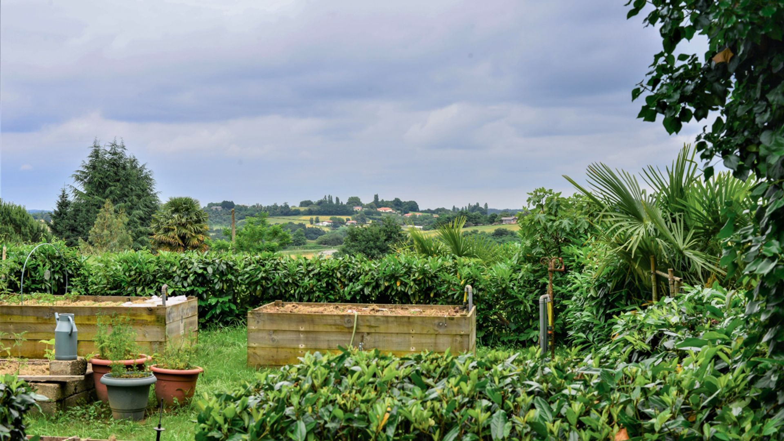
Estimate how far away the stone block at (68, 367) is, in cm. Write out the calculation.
Opposite edges: (49, 367), (87, 366)
Physical span ≈ 33.4 cm
Span in the image = √((87 − 49)² + (367 − 366)²) = 38 px
Focal length ≈ 560 px
Depth = focal length × physical span / span in the image = 560 × 33.4 / 38 = 492.2 cm
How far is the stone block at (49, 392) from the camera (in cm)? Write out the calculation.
Opposite edges: (29, 383), (64, 396)
Physical span ≈ 31.1 cm
Span in the image = √((64 − 29)² + (396 − 383)²) = 37 px
Depth = focal length × physical span / span in the image = 560 × 31.1 / 37 = 470.7 cm
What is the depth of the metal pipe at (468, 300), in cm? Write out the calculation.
Opposite edges: (468, 284), (468, 311)
Physical span ≈ 30.7 cm
Span in the image = 311 − 284 = 27 px
Depth = focal length × physical span / span in the image = 560 × 30.7 / 27 = 636.7 cm
